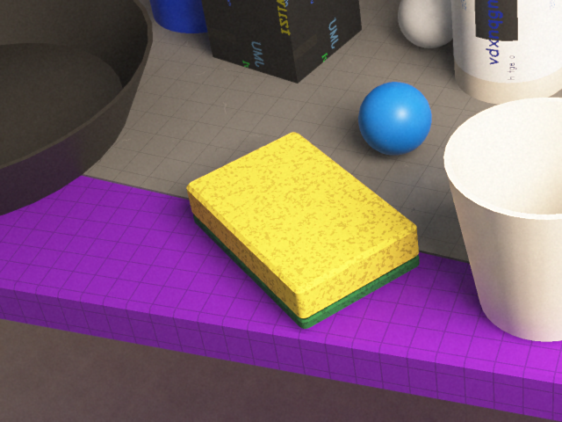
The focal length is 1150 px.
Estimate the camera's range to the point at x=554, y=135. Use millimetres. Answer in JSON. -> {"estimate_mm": 521}
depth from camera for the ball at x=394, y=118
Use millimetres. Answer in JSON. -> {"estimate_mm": 607}
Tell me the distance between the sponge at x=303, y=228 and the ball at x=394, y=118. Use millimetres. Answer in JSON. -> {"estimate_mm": 90}
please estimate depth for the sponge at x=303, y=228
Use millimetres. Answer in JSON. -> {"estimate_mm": 557}
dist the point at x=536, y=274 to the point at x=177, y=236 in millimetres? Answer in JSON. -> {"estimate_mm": 206}
